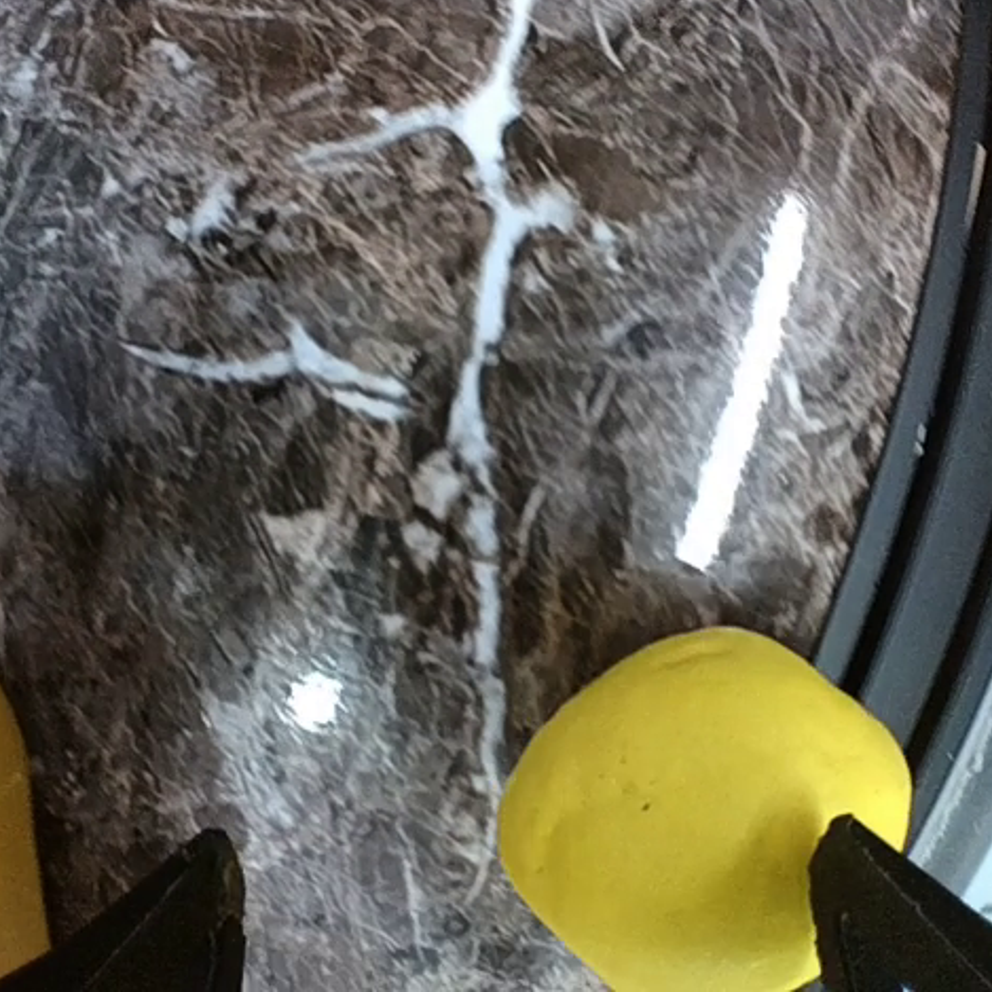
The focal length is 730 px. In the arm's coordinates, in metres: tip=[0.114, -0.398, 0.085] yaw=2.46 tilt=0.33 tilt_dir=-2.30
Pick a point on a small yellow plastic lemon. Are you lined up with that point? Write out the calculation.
Small yellow plastic lemon: at (669, 806)
Spot straight below the gripper: (525, 767)
Gap right in the picture ≈ 0.023 m
Gap up in the picture ≈ 0.000 m
Picture right, in the arm's axes = (cos(yaw), sin(yaw)) = (cos(2.46), sin(2.46)) = (-0.777, 0.630)
Picture up, in the arm's axes = (-sin(yaw), cos(yaw)) = (-0.630, -0.777)
Move = gap right × picture right + gap up × picture up = 0.023 × (-0.777, 0.630) + 0.000 × (-0.630, -0.777) = (-0.018, 0.014) m
Goal = tip + move = (0.114, -0.398) + (-0.018, 0.014) = (0.096, -0.384) m
Distance to move = √((-0.018)² + 0.014²) = 0.023 m
Lined up (within 0.02 m)? 0.023 ≥ 0.02, so no
